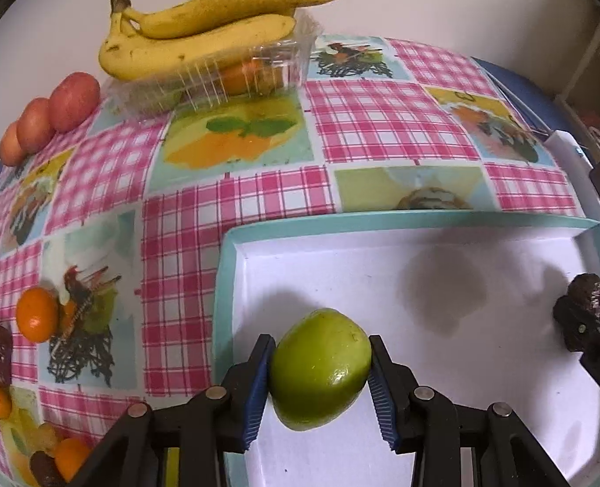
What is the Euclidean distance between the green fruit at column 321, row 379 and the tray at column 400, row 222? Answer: 3.3 inches.
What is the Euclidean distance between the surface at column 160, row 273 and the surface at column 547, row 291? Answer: 10.1 inches.
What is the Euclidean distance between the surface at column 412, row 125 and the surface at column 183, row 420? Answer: 8.7 inches.
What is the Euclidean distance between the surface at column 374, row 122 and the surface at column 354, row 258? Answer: 4.4 inches.
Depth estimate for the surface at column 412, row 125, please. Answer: 7.2 inches.
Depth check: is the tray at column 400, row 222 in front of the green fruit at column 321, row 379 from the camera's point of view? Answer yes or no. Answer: No.
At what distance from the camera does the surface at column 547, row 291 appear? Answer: 5.0 inches.
